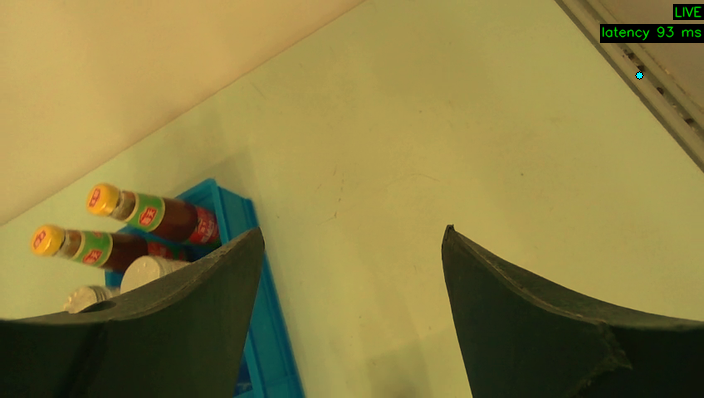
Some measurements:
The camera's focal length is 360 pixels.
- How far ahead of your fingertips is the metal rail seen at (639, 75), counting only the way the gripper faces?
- I'd say 277 millimeters.
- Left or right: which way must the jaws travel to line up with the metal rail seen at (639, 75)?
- Right.
